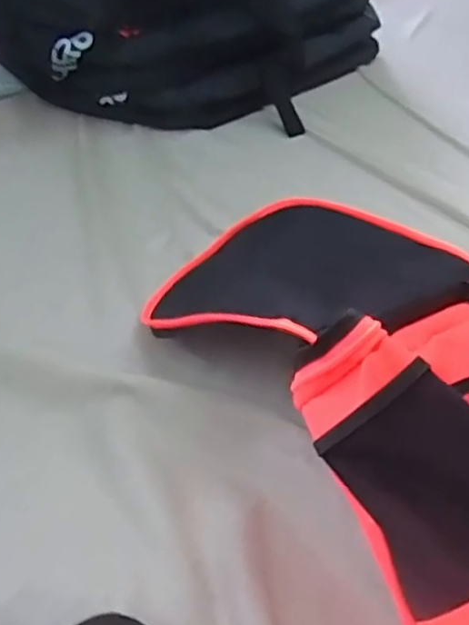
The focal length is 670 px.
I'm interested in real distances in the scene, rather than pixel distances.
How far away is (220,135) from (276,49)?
0.434 ft

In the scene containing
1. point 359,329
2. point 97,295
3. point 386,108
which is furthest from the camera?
point 386,108

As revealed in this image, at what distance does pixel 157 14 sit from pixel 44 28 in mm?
156

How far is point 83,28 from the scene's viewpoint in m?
0.812

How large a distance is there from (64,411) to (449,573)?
320mm

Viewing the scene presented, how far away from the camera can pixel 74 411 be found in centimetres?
55.8

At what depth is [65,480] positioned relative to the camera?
528 millimetres

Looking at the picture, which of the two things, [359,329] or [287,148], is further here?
[287,148]

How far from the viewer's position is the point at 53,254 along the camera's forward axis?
69.9 centimetres

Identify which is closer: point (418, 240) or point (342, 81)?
point (418, 240)

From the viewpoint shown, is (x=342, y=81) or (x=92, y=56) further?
(x=342, y=81)

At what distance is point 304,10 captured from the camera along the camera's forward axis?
2.817 feet

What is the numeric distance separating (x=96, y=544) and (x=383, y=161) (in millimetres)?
563

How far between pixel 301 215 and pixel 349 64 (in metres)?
0.392

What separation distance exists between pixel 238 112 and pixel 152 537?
58.1cm

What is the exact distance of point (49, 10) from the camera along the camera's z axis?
0.814 m

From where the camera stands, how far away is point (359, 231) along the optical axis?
2.271 feet

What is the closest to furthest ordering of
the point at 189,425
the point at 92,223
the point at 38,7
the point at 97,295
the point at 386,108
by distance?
the point at 189,425 < the point at 97,295 < the point at 92,223 < the point at 38,7 < the point at 386,108

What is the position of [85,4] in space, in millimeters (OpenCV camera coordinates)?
(-175, -363, 786)

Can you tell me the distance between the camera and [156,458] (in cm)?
53.5

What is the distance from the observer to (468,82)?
98.5cm

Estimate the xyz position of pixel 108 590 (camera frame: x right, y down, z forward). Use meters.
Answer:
(-0.085, 0.189, 0.478)

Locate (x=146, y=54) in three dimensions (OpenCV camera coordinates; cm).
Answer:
(-10.9, -32.1, 82.6)
